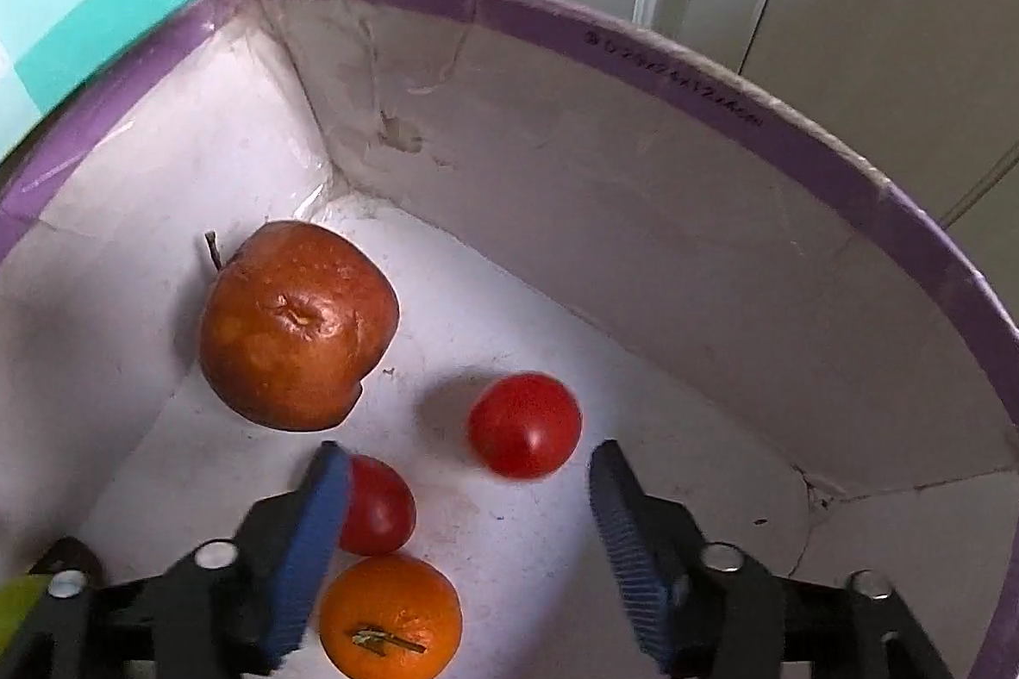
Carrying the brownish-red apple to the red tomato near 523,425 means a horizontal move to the right in the frame.
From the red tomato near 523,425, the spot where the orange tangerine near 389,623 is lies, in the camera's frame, 1.5 inches to the left, 2.1 inches down and 1.0 inches back.
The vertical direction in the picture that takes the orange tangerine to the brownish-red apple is up.
